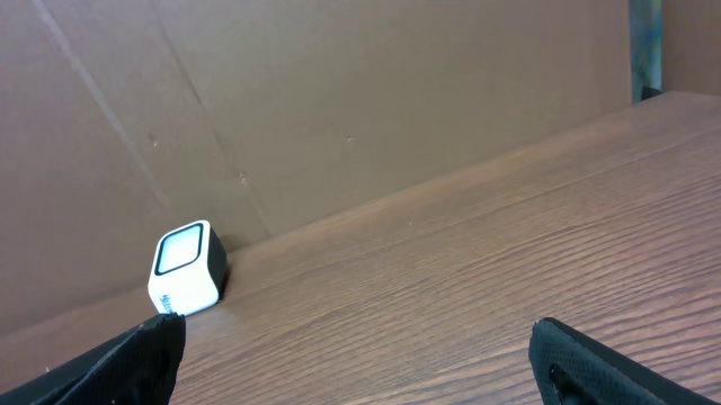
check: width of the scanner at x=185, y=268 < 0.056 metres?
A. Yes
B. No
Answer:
B
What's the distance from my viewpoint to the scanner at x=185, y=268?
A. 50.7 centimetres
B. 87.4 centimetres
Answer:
A
